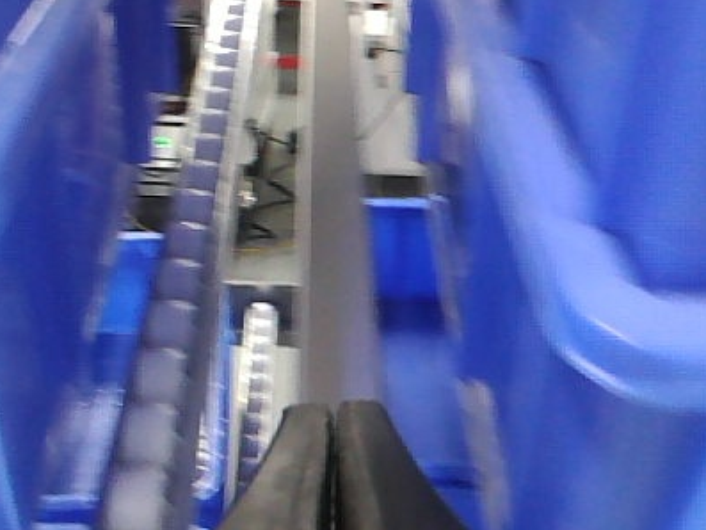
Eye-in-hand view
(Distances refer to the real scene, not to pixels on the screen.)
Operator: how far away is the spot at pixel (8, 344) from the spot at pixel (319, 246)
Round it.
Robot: 21 cm
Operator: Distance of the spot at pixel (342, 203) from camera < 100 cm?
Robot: yes
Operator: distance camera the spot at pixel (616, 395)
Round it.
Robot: 22 cm
